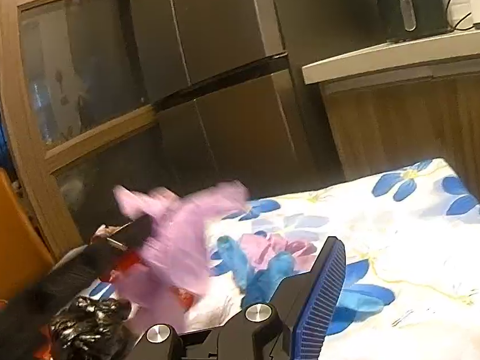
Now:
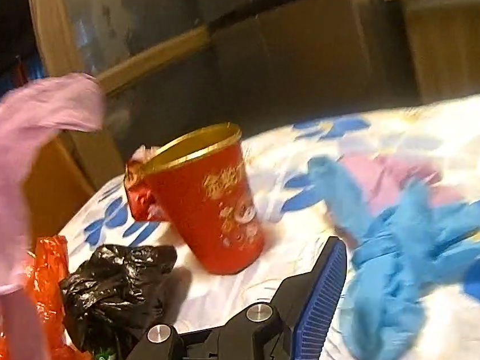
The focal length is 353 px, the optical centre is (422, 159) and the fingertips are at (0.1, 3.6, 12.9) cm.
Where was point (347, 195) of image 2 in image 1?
[240, 265]
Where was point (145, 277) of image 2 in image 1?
[110, 319]
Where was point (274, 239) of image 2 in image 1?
[201, 296]
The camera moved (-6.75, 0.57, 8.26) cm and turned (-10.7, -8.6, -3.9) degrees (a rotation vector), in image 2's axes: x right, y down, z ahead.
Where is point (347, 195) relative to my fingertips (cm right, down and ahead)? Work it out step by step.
Match in image 1: (240, 265)
Lens distortion: too large to triangulate
Depth: about 19.1 cm
Right of the camera = (x - centre x) * depth / focal length = (347 - 422) * 19.1 / 353 = -4.1 cm
Down from the camera = (y - centre y) * depth / focal length = (195 - 159) * 19.1 / 353 = 1.9 cm
From the fingertips = (right, down, depth) - fingertips = (-4.1, 1.9, 19.1) - (0.1, 3.6, 12.9) = (-4.2, -1.7, 6.2) cm
Between the fingers? no
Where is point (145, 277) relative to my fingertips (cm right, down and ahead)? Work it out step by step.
Match in image 1: (110, 319)
Lens distortion: too large to triangulate
Depth: about 15.3 cm
Right of the camera: about -16.5 cm
Down from the camera: about 7.0 cm
From the fingertips = (right, down, depth) - fingertips = (-16.5, 7.0, 15.3) - (0.1, 3.6, 12.9) = (-16.6, 3.4, 2.4) cm
Between the fingers? no
